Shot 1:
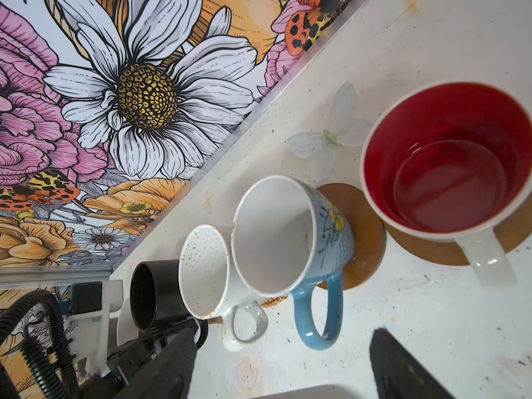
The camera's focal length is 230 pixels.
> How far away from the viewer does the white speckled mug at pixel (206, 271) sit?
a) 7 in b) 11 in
b) 11 in
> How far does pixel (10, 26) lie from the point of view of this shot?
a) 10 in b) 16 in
a) 10 in
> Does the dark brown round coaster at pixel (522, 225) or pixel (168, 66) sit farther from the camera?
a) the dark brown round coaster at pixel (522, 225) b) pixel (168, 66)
b) pixel (168, 66)
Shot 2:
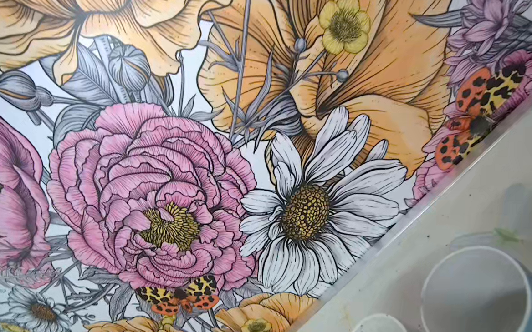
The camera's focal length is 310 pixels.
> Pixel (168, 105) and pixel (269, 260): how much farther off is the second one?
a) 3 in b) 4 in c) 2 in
b) 4 in
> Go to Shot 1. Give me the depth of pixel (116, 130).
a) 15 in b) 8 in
a) 15 in
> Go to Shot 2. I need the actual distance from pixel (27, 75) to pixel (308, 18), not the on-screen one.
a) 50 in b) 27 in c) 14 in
c) 14 in
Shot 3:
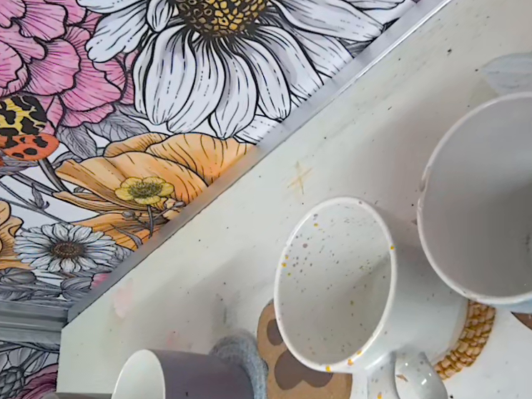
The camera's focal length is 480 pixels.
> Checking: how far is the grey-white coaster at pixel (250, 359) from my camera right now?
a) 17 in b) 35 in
a) 17 in
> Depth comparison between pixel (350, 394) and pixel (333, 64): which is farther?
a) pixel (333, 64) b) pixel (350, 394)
a) pixel (333, 64)
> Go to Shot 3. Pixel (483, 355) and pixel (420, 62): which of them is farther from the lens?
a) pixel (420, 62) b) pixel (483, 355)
a) pixel (420, 62)
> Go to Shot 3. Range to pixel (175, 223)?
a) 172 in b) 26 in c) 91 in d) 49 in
b) 26 in
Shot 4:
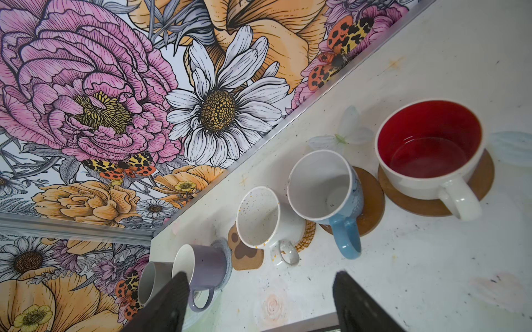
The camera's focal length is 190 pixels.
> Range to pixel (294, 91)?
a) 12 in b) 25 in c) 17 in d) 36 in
c) 17 in
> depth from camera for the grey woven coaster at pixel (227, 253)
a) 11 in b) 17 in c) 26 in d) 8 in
b) 17 in
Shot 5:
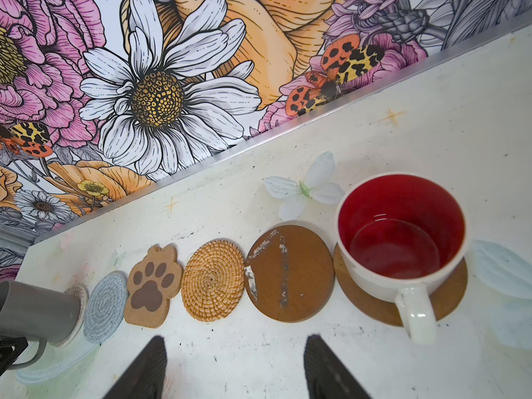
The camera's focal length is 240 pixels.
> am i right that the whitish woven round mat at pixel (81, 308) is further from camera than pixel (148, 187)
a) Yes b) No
b) No
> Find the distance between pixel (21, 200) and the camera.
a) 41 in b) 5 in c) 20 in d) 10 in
c) 20 in
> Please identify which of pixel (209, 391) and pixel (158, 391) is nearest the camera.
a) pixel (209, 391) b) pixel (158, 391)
b) pixel (158, 391)
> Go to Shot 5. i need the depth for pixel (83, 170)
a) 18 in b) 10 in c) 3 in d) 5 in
a) 18 in
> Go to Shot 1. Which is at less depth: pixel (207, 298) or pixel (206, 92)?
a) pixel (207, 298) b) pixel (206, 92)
a) pixel (207, 298)
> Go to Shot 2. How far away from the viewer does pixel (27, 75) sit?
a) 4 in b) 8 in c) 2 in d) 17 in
d) 17 in
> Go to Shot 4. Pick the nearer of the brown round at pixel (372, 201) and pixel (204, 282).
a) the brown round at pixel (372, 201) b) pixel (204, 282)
a) the brown round at pixel (372, 201)
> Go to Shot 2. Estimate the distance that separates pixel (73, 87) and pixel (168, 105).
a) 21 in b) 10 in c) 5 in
c) 5 in
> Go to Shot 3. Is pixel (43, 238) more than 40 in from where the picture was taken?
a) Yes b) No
b) No
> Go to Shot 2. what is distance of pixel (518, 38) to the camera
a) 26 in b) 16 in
b) 16 in
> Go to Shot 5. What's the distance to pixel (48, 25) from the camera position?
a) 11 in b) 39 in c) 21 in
a) 11 in
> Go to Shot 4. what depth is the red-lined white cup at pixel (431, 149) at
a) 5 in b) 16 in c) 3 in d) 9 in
d) 9 in
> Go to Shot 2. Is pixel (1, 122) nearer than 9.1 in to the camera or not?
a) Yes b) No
b) No
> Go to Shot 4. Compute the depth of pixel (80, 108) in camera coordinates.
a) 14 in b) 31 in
a) 14 in
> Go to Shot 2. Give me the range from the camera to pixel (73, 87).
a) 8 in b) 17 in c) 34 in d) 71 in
b) 17 in
